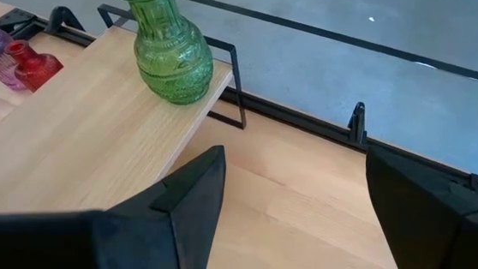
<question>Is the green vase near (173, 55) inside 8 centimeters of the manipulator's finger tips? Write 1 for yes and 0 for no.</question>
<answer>0</answer>
